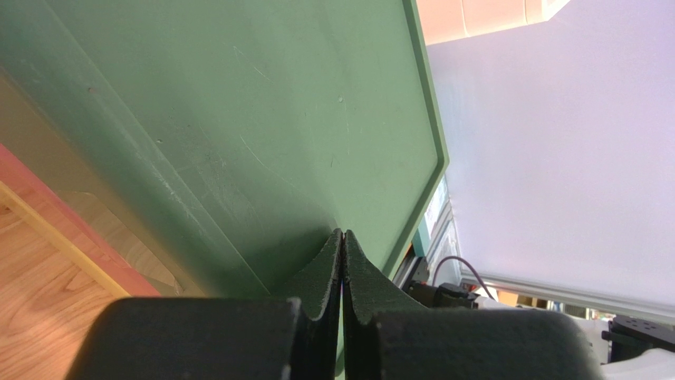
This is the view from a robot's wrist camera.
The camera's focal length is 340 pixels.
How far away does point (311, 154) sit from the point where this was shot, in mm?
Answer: ~130 millimetres
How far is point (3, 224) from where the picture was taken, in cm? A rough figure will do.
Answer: ~22 centimetres
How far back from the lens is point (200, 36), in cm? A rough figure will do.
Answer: ~9 centimetres
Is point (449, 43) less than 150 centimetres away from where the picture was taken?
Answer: yes
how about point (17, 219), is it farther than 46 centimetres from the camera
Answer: no
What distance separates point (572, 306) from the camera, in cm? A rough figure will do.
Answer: ~92 centimetres
